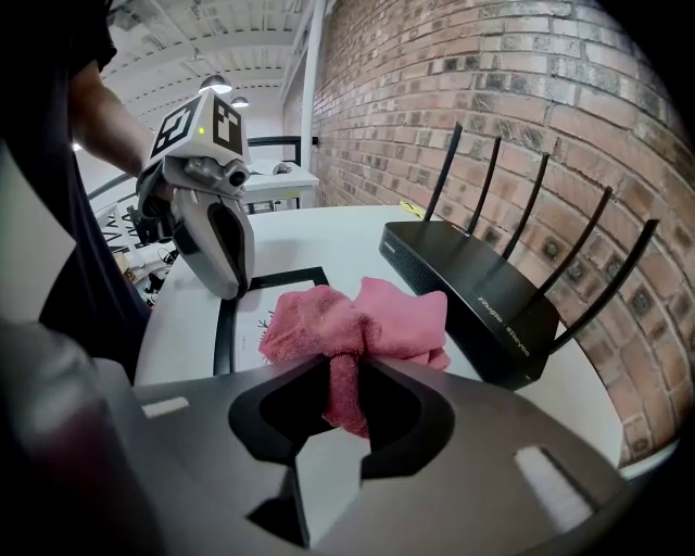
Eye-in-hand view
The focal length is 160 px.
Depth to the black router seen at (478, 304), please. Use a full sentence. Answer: The black router seen at (478, 304) appears at a camera distance of 0.128 m.
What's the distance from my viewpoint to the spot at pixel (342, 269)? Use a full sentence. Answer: The range from the camera to the spot at pixel (342, 269) is 0.213 m.
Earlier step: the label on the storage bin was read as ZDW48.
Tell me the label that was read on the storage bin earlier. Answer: The storage bin's label was read as ZDW48.
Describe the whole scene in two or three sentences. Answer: A gripper in the foreground holds a bunched pink cloth over a white table, with a black-framed item and a black router with several upright antennas nearby. On the left, a person holds another gripper device with black-and-white square markers on it. A brick wall runs along the right side, and hanging lamps and a white ceiling are visible in the background.
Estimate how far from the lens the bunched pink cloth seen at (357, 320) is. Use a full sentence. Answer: Relative to the camera, the bunched pink cloth seen at (357, 320) sits at a depth of 0.108 m.
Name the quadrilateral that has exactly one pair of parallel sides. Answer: A trapezoid (trapezium).
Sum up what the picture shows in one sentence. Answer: A gripper grasps a pink cloth above a white table that also holds a black router, while a person on the left holds a second gripper beside a framed item.
